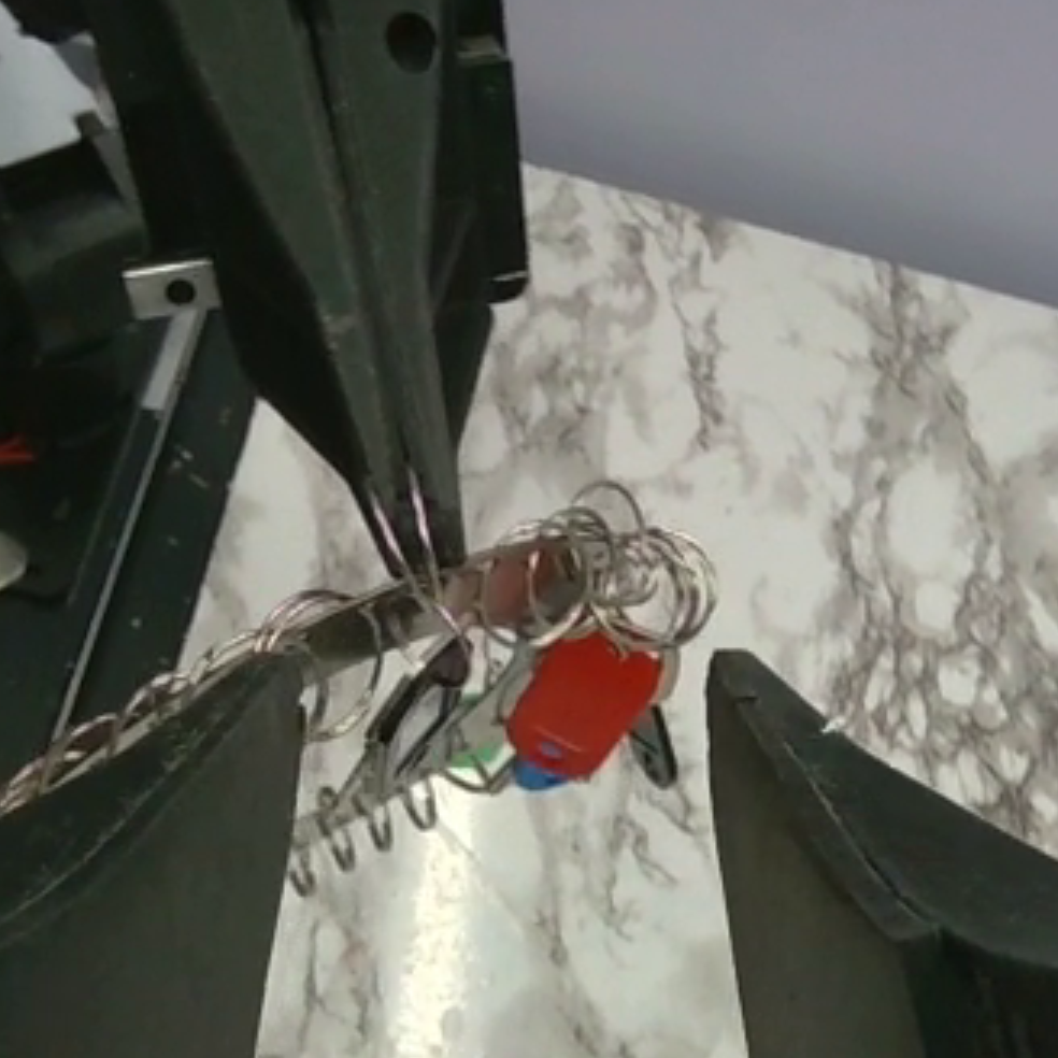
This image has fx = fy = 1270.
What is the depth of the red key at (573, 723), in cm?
21.9
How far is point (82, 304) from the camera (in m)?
0.47
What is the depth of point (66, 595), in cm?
52.5
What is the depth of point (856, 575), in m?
0.64
